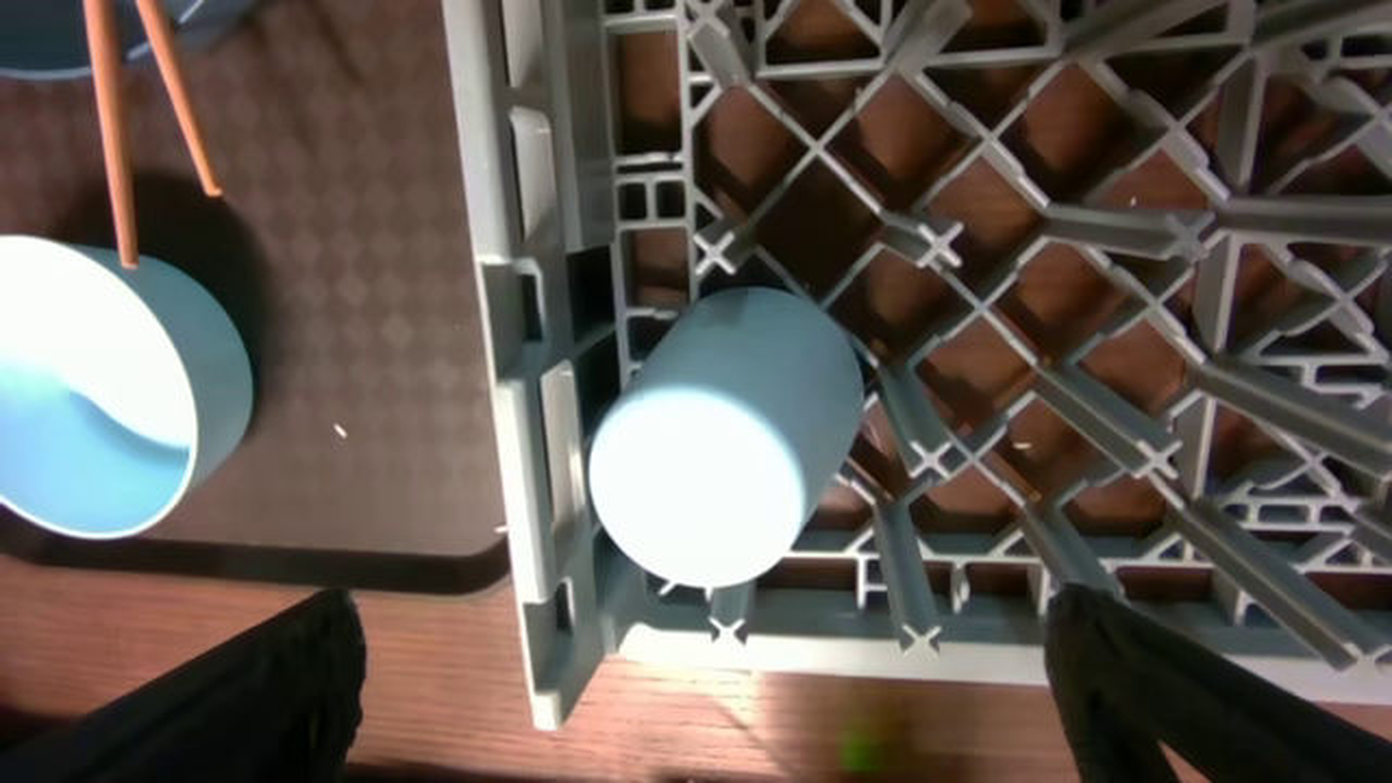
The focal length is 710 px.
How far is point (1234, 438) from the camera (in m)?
0.247
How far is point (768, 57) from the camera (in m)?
0.236
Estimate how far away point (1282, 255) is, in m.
0.223
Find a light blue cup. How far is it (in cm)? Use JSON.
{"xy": [729, 436], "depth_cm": 16.8}
